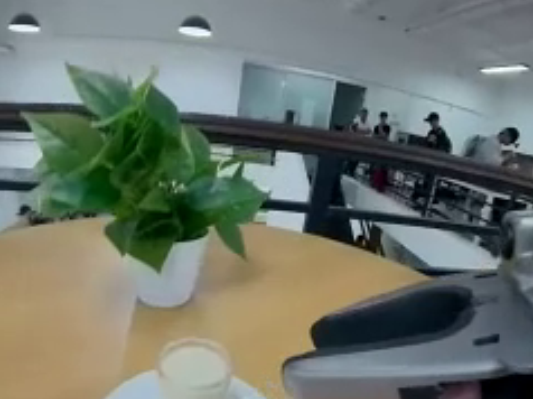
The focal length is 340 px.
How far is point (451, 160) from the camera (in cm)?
100.7
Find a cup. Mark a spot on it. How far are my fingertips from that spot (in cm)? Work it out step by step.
Where the fingertips would meet: at (288, 396), depth ~ 11.0 cm
Cup: at (193, 370), depth ~ 22.1 cm
Forward = object depth - fingertip depth = 22.1 - 11.0 = 11.1 cm
Right of the fingertips ~ -5.7 cm
Down from the fingertips ~ 3.6 cm
Distance = sqrt(forward**2 + right**2 + down**2) = sqrt(11.1**2 + (-5.7)**2 + 3.6**2) = 13.0 cm
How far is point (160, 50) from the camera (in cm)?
530.3
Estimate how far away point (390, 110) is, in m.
6.31
